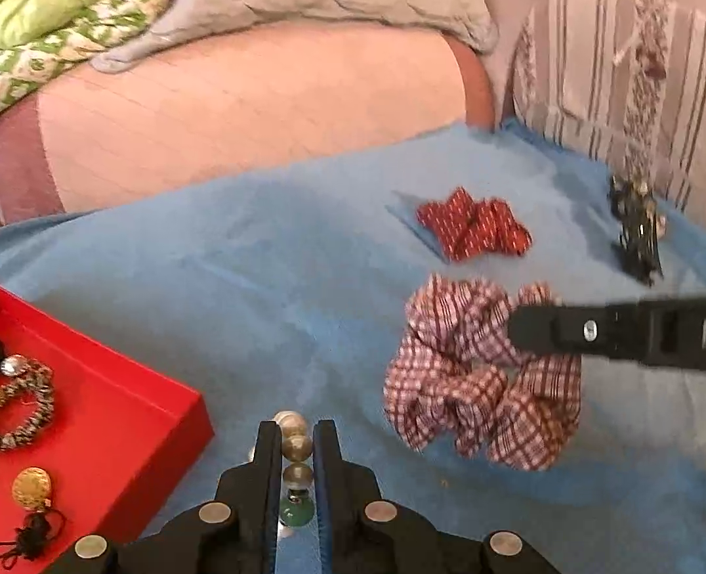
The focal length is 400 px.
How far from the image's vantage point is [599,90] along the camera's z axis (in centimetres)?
50.9

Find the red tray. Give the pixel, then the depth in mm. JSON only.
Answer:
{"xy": [144, 409], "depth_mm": 195}

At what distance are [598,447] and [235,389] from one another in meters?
0.217

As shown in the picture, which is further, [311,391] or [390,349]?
[390,349]

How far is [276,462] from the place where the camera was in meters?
0.096

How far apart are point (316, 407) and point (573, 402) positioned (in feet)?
0.431

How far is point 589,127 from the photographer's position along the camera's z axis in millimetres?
551

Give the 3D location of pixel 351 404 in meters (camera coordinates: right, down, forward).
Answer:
(0.000, 0.064, 0.214)

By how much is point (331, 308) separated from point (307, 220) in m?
0.124

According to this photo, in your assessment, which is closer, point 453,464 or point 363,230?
point 453,464

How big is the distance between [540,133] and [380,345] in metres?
0.604

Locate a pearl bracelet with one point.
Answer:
(294,448)

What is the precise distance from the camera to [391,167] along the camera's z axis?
0.488 metres

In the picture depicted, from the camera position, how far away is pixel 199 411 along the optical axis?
170mm

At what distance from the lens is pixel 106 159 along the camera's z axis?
1.317 feet

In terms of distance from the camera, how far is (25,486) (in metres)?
0.136

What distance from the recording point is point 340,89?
522 millimetres

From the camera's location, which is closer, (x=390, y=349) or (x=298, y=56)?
(x=390, y=349)

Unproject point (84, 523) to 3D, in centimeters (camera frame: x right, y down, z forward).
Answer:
(-12.5, 11.1, 13.5)
